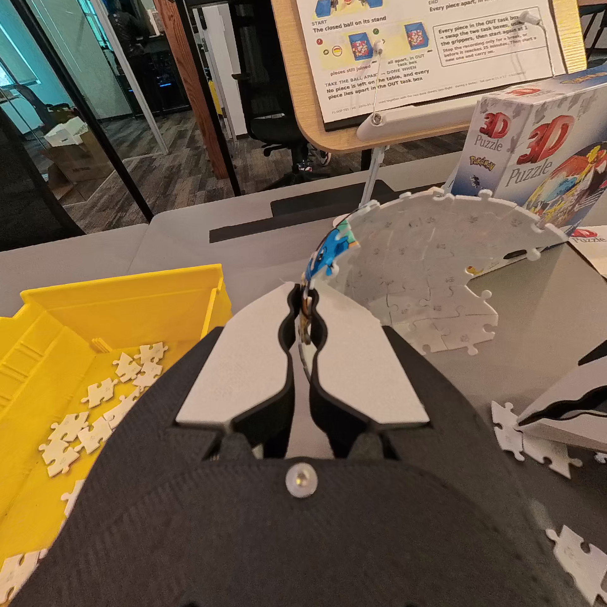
Input: Work out how far the instruction board located at 426,49 is from the puzzle box located at 542,157. Report lengths in mm. Say it as you would aloud.
Output: one hundred seventy-six millimetres
Input: which is nearer, the grey table located at 525,311 or pixel 190,163
Output: the grey table located at 525,311
Input: Seen from the camera, which is farther off, the half-built puzzle ball located at 426,262 or the yellow bin located at 131,295?
Output: the yellow bin
Input: Measure the yellow bin located at 131,295 to the grey table located at 525,311, straight line. Report lengths in mm. Say it as you would aloud.
Output: four hundred forty millimetres
Input: Tell me the distance from the viewpoint to the puzzle box located at 542,157. Report lengths in mm. Say it as you would aloud.
Output: two hundred thirty-four millimetres
Input: Please report how much more distance separates the camera from pixel 28,375 than from pixel 427,339. Report lengths in mm. Say it as you would aloud.
Output: sixty-four millimetres
